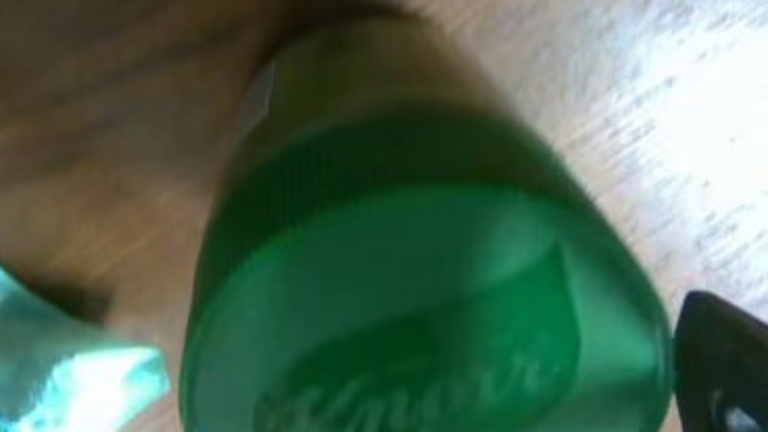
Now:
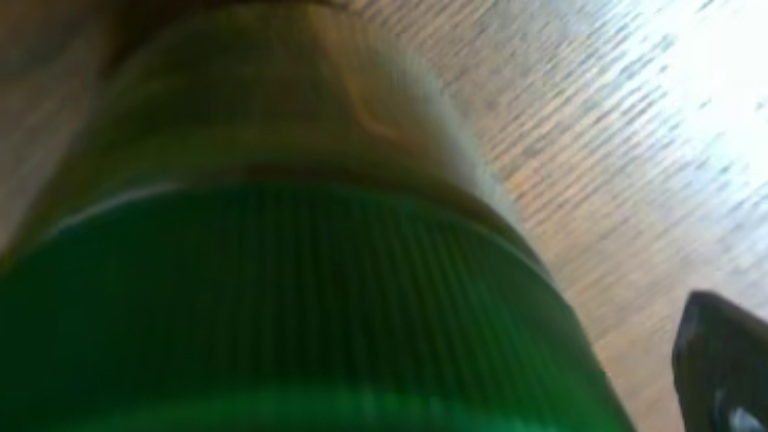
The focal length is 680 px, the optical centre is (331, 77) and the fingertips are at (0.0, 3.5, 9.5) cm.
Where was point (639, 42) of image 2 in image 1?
[648, 80]
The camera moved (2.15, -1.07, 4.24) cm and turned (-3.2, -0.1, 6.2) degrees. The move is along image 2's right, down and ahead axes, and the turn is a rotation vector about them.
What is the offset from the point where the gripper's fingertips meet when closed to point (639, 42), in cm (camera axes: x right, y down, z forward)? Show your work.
Same point in image 1: (648, 80)
Lens distortion: small
Without the rotation = (648, 80) rotated by (3.2, 0.1, -6.2) degrees = (647, 8)
Parallax in y = 8 - 42 = -34 px
Pixels from centre = 8 - 77 = -69 px
Depth = (focal length * move down - pixels from centre * move ahead) / parallax = (680 * (-1.07) - (-69) * 4.24) / (-34) = (-727.6 - (-292.56)) / (-34) = -435.04 / (-34) = 12.8 cm
Right of the camera = (x - centre x) * depth / focal length = (639 - 331) * 12.8 / 680 = 5.8 cm
Down from the camera = (y - centre y) * depth / focal length = (42 - 77) * 12.8 / 680 = -0.7 cm
Offset = (right, down, depth) - fingertips = (5.8, -0.7, 12.8) - (0.0, 3.5, 9.5) = (5.8, -4.2, 3.3) cm
If I closed now, would that point be between the fingertips? no
